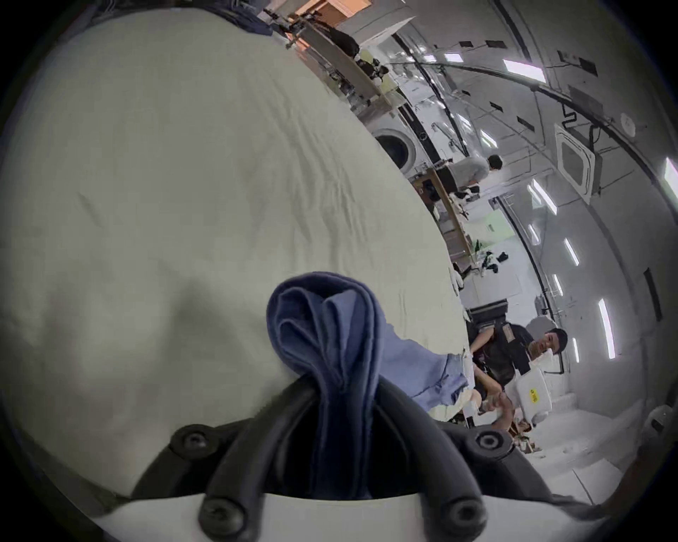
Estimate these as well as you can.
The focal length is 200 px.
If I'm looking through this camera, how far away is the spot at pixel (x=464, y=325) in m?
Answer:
Roughly 1.072 metres from the viewpoint.
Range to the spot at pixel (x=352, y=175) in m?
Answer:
The depth is 0.397 metres.
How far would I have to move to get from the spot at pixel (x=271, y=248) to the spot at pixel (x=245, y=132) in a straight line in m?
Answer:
approx 0.161 metres
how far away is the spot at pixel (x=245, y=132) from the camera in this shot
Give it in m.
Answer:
Estimated at 0.194 metres.
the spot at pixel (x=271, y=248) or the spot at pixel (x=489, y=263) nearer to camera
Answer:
That's the spot at pixel (x=271, y=248).
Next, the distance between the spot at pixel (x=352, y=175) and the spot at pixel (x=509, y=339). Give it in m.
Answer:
It's about 1.535 metres.
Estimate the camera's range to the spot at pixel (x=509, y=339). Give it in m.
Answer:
Depth: 1.057 metres.
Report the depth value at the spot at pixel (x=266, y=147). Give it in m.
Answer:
Depth: 0.215 metres.
